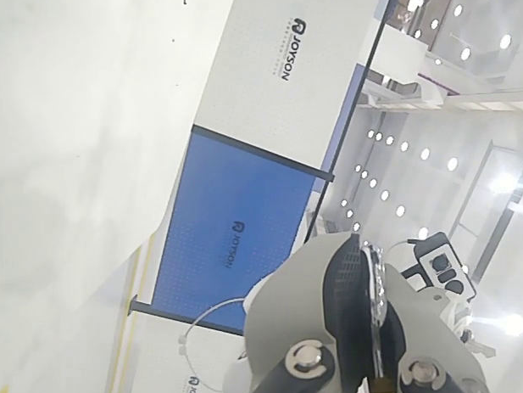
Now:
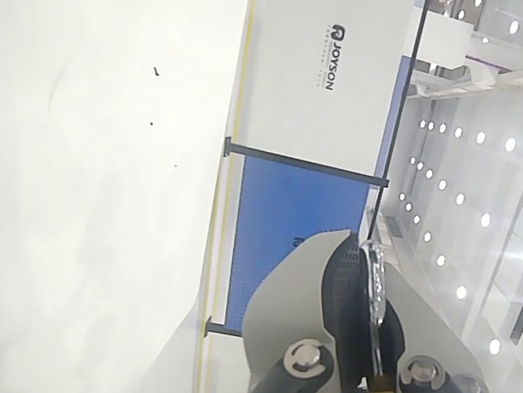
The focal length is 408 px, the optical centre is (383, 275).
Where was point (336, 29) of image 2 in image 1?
[297, 22]
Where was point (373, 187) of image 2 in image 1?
[318, 181]
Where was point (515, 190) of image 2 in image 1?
[454, 206]
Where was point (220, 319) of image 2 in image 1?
[147, 298]
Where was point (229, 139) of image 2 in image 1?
hidden
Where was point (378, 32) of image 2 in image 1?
[339, 34]
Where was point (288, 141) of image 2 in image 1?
[239, 126]
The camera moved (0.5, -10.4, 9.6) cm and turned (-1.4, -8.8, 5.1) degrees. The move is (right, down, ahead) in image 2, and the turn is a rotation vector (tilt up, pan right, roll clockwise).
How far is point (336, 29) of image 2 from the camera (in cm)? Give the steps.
Same point in image 1: (297, 22)
Lens distortion: too large to triangulate
Estimated depth ≈ 258.0 cm
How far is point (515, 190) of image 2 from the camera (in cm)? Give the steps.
Same point in image 1: (454, 206)
Lens distortion: small
With the camera's turn undone = (454, 206) rotated by (1.4, 8.8, -5.1) degrees = (514, 184)
Disparity in y = 184 − 190 = -6 px, too small to triangulate
Estimated depth ≈ 572.4 cm
